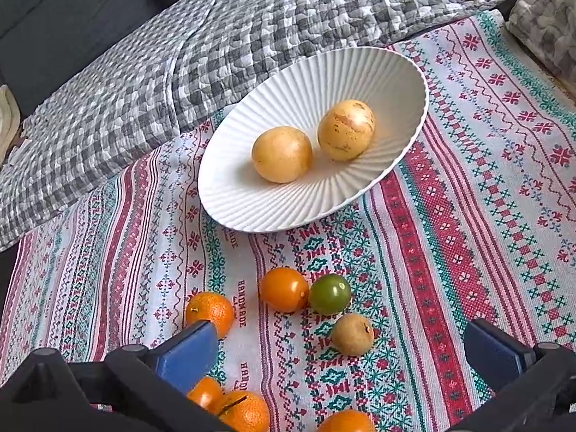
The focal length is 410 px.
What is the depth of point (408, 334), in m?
0.234
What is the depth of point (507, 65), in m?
0.327
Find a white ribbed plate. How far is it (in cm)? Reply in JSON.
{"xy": [297, 96], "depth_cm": 38.6}
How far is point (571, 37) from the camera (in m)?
0.282
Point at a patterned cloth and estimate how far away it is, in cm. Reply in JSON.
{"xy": [512, 219], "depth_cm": 24.8}
